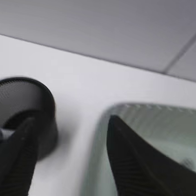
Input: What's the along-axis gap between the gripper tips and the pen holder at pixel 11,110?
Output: 13 centimetres.
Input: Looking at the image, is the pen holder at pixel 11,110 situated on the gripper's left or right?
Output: Left.
